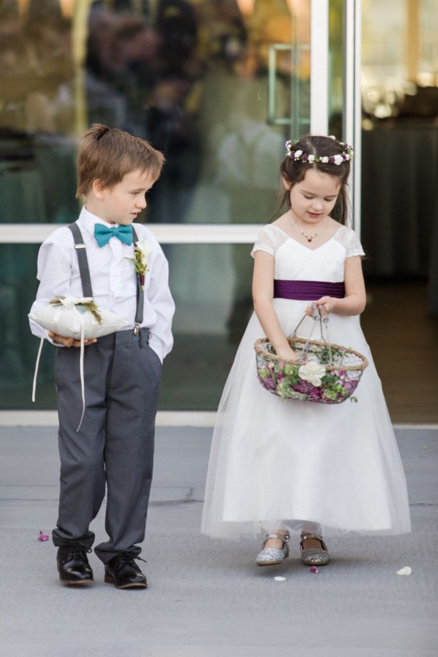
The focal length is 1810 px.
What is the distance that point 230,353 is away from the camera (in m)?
10.5

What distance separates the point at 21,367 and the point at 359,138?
7.81ft

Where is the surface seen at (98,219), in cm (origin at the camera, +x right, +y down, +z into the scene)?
(-41, -37, 611)

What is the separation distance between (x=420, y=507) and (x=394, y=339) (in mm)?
7270

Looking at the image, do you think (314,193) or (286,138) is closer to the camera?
(314,193)

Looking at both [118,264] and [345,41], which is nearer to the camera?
[118,264]

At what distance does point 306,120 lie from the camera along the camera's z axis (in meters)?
9.88

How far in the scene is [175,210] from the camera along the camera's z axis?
10.3 metres

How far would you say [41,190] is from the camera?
10355 mm

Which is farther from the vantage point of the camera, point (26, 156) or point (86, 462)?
point (26, 156)

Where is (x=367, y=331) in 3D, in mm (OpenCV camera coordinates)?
(1298, 25, 15884)

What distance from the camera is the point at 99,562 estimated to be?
669 centimetres

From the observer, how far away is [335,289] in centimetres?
655

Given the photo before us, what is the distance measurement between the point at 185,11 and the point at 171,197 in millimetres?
1047

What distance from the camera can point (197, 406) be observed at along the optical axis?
10.5 meters

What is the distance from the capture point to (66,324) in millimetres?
5636

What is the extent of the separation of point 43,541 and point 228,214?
3.52m

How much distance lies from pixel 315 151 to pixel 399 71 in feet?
59.9

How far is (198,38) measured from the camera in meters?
10.1

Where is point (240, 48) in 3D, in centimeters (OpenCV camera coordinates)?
(12, -156, 1008)

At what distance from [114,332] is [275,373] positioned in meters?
0.55
